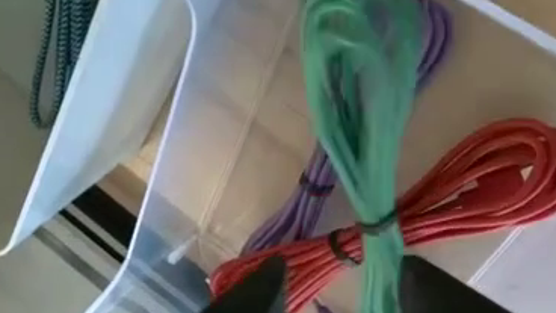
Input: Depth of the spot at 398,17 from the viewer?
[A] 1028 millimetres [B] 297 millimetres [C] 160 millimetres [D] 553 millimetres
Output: C
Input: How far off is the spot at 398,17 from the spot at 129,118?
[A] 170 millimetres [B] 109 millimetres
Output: B
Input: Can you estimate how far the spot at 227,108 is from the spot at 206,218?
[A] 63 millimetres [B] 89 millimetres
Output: A
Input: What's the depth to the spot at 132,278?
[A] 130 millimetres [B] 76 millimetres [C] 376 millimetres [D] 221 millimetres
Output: D
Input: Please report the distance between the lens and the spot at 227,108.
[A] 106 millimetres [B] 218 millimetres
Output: B
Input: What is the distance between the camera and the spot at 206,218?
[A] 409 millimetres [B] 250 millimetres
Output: B
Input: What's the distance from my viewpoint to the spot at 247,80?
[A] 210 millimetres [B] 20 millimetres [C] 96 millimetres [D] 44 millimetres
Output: A
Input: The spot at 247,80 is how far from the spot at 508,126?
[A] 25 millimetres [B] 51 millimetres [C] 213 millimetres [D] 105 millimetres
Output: D
